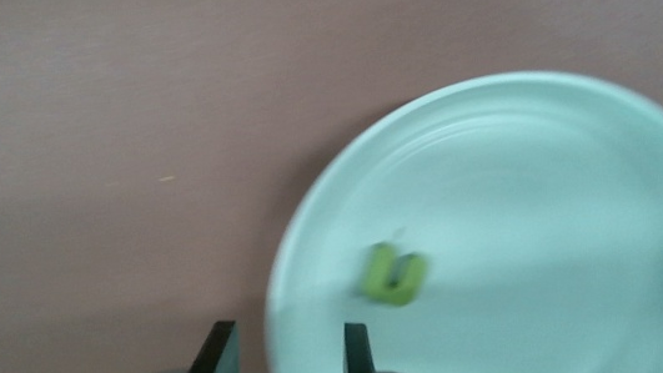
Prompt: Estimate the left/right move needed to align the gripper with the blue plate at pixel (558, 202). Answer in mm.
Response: right: 113 millimetres

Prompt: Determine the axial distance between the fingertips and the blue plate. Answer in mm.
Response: around 49 millimetres

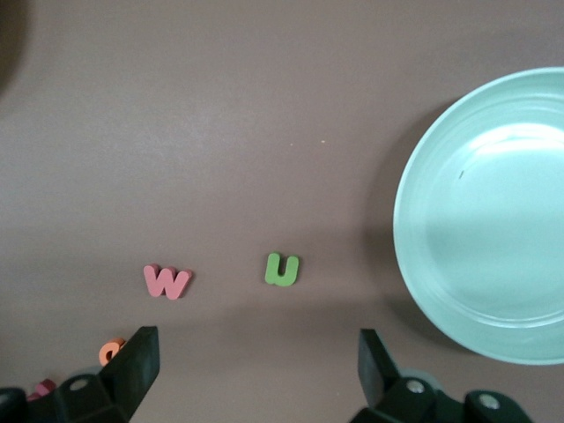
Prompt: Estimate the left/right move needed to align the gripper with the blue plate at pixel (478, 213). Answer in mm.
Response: right: 154 millimetres

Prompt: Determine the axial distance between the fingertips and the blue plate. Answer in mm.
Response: around 89 millimetres

